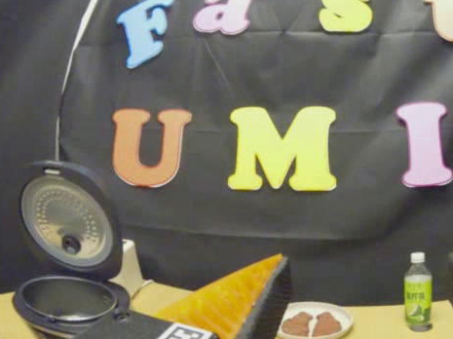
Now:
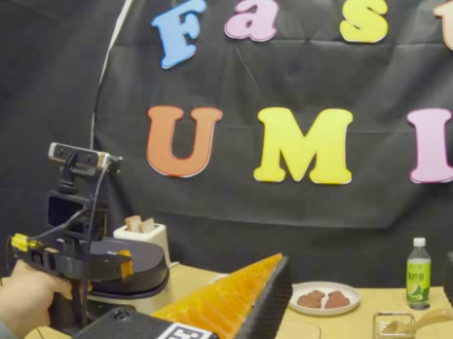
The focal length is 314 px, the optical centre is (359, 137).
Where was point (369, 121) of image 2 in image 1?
[354, 119]
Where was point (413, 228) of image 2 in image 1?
[408, 237]
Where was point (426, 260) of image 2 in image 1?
[426, 277]
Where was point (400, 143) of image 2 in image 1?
[390, 143]
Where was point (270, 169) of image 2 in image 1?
[245, 175]
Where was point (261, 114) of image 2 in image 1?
[234, 115]
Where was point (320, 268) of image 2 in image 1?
[306, 285]
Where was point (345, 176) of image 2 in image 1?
[329, 182]
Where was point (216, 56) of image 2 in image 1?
[185, 53]
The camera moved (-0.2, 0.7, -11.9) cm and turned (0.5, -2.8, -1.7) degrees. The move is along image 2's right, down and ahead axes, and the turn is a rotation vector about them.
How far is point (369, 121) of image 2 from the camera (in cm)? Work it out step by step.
In image 1: (354, 119)
Lens distortion: small
Corrected for the turn = (354, 119) rotated by (-0.5, 2.8, 1.7) degrees = (370, 122)
Disparity in x = 370 − 369 = 1 px, too small to triangulate
Depth by eye ≈ 111.5 cm
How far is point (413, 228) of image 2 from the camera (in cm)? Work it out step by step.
In image 1: (408, 237)
Lens distortion: too large to triangulate
Depth by eye ≈ 101.8 cm
